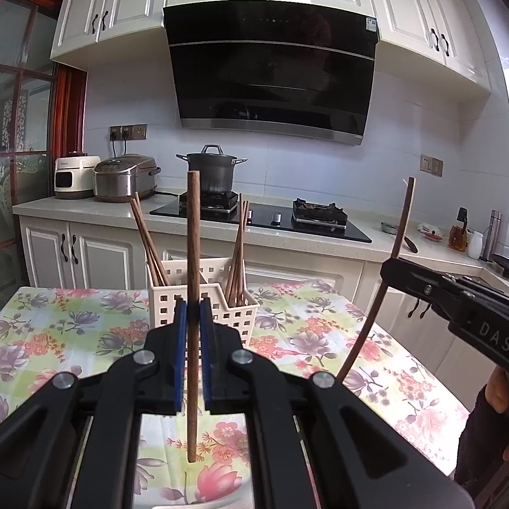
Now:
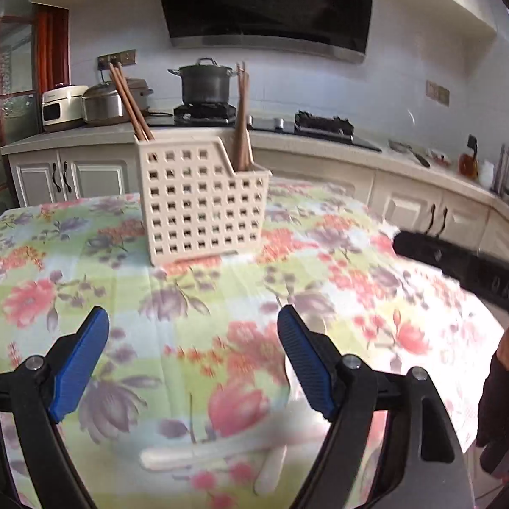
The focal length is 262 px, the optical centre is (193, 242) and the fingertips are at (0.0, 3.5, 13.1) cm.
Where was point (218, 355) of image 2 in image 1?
[207, 446]
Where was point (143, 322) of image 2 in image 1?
[151, 418]
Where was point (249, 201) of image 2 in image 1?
[239, 326]
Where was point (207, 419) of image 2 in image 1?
[197, 489]
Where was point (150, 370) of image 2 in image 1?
[156, 454]
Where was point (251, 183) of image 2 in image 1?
[242, 314]
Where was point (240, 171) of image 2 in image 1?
[234, 303]
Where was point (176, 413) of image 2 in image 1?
[175, 484]
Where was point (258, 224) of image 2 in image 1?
[246, 341]
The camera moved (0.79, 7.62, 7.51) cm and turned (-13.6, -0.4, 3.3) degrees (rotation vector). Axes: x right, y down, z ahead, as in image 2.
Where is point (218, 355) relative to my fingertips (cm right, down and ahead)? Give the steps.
Same point in image 1: (207, 446)
Lens distortion: too large to triangulate
Estimated depth ≈ 20.6 cm
Right of the camera ≈ 2.2 cm
Down from the camera ≈ 9.6 cm
Offset = (right, down, depth) − fingertips = (2.2, 9.6, 20.6) − (0.0, 3.5, 13.1) = (2.2, 6.1, 7.5) cm
If I closed now, would that point be between the fingertips? no
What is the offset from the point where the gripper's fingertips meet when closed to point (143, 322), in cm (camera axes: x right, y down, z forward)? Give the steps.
Same point in image 1: (151, 418)
Lens distortion: too large to triangulate
Estimated depth ≈ 23.8 cm
Right of the camera ≈ -4.8 cm
Down from the camera ≈ 7.6 cm
Offset = (right, down, depth) − fingertips = (-4.8, 7.6, 23.8) − (0.0, 3.5, 13.1) = (-4.8, 4.1, 10.7) cm
If I closed now, would that point be between the fingertips? no
